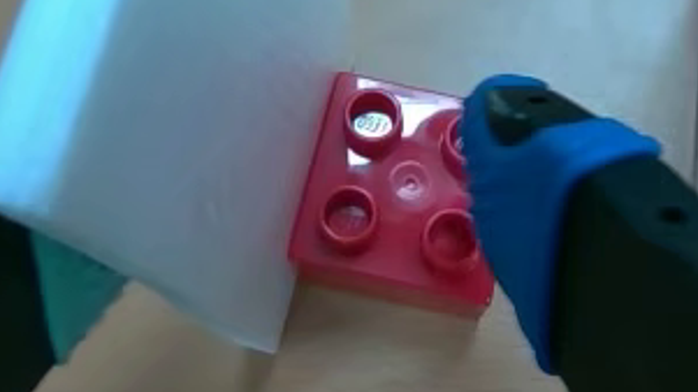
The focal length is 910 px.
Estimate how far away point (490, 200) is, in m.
0.099
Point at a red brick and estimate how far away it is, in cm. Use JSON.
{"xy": [395, 196], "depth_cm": 15.5}
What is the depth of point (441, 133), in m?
0.157
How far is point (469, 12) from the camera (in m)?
0.177
